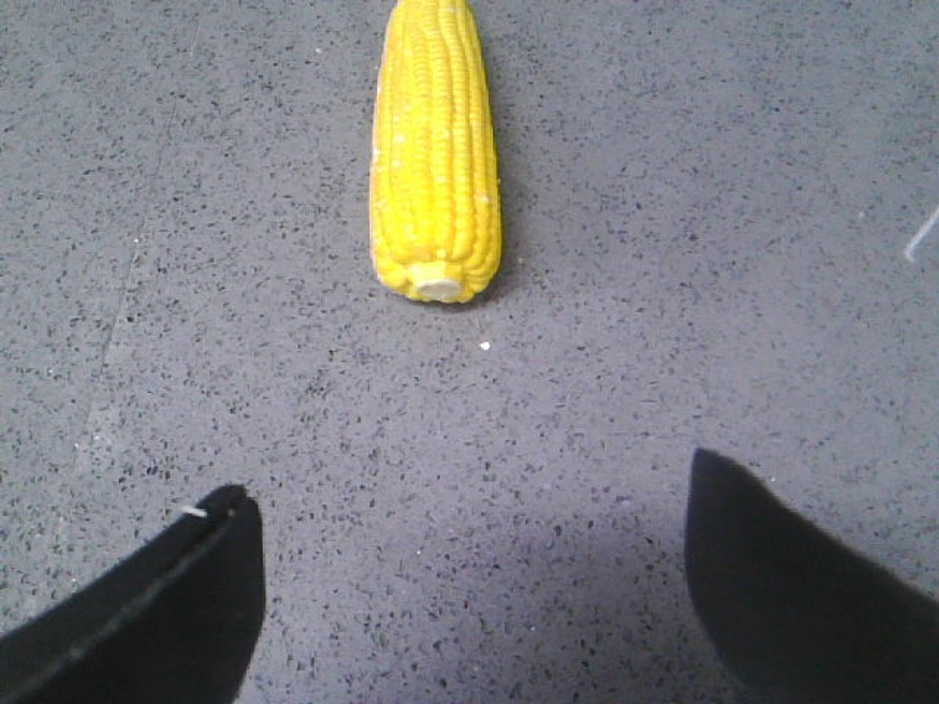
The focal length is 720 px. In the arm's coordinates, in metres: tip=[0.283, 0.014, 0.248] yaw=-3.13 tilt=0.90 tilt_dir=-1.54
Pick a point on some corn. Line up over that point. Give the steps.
Corn: pixel (435, 182)
Spot straight below the gripper: (499, 651)
Offset right in the picture ≈ -0.017 m
Offset up in the picture ≈ 0.154 m
Picture right, in the arm's axes = (cos(yaw), sin(yaw)) = (cos(-3.13), sin(-3.13)) = (-1.000, -0.012)
Picture up, in the arm's axes = (-sin(yaw), cos(yaw)) = (0.012, -1.000)
Move = offset right · picture right + offset up · picture up = -0.017 · (-1.000, -0.012) + 0.154 · (0.012, -1.000) = (0.019, -0.154) m
New position = tip + move = (0.283, 0.014) + (0.019, -0.154) = (0.302, -0.140) m
Distance to move = √(0.019² + (-0.154)²) = 0.155 m
Lined up to begin with (within 0.02 m)? 0.155 ≥ 0.02, so no
